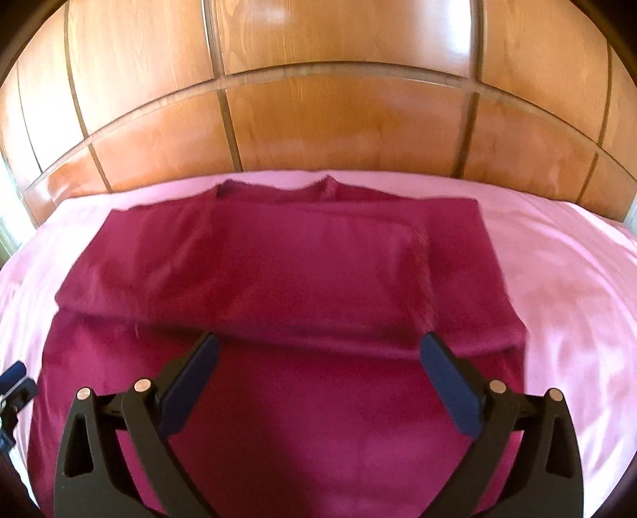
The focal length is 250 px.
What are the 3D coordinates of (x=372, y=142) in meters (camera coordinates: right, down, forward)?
(0.083, -0.197, 0.341)

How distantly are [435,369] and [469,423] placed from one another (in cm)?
3.2

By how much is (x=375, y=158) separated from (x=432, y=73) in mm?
174

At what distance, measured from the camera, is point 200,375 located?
0.09 meters

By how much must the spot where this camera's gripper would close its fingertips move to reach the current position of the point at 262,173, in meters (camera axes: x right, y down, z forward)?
(-0.094, -0.192, 0.247)

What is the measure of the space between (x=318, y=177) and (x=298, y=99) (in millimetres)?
125

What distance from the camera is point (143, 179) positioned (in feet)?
1.31

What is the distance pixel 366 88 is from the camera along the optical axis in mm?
265

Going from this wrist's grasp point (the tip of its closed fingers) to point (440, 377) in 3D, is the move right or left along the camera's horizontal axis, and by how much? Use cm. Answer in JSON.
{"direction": "right", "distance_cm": 5.0}

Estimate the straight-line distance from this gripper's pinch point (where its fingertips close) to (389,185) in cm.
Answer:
28.1

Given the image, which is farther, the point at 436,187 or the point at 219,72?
the point at 436,187

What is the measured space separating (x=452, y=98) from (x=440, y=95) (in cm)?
1.9

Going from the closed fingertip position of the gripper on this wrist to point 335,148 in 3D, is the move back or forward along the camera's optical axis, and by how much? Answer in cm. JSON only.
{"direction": "forward", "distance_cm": 22.7}

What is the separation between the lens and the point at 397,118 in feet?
0.98

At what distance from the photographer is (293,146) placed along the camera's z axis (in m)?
0.36

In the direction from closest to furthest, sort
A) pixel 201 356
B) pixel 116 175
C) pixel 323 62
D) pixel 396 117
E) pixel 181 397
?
pixel 181 397 → pixel 201 356 → pixel 323 62 → pixel 396 117 → pixel 116 175

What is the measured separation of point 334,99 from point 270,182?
0.525 feet

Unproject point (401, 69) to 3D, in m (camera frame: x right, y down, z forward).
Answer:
(0.109, -0.263, 0.231)

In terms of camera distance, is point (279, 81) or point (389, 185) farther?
point (389, 185)

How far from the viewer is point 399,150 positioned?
1.140ft

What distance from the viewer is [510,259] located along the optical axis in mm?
223

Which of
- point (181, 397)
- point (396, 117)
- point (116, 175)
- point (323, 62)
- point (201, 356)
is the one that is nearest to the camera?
point (181, 397)

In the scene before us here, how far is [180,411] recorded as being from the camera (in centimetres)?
6.9

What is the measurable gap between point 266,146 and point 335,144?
11.0 cm

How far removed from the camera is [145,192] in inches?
15.35

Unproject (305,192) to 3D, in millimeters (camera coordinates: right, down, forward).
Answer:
(-16, -95, 296)

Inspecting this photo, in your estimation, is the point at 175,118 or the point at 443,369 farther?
the point at 175,118
